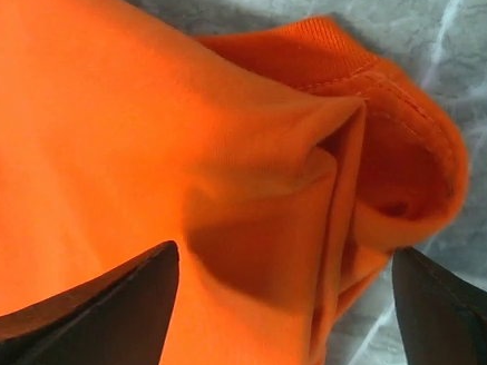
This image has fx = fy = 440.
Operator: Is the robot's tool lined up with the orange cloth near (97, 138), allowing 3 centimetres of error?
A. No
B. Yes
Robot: A.
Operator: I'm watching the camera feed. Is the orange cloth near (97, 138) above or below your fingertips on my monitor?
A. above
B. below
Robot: A.
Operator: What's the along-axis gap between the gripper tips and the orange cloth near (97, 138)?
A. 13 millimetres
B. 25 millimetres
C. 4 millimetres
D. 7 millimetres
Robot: B.
